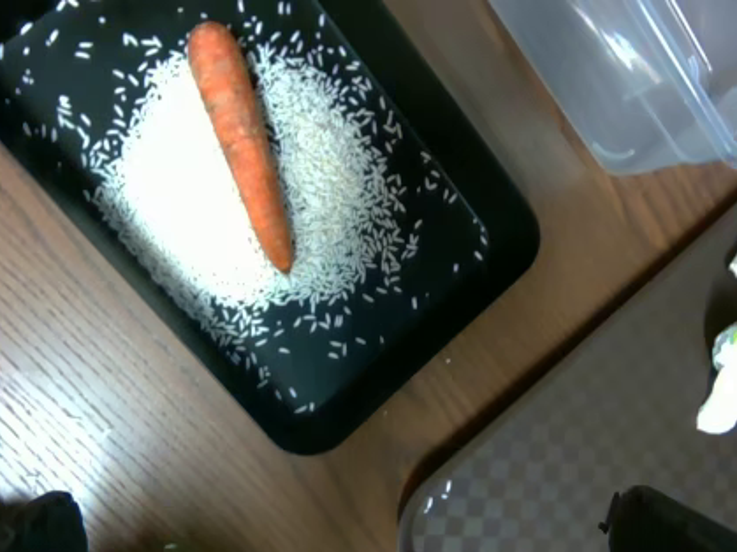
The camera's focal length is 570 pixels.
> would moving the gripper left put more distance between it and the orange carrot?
nope
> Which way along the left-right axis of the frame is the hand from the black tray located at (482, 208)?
left
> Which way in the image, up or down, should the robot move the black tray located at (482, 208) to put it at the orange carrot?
up
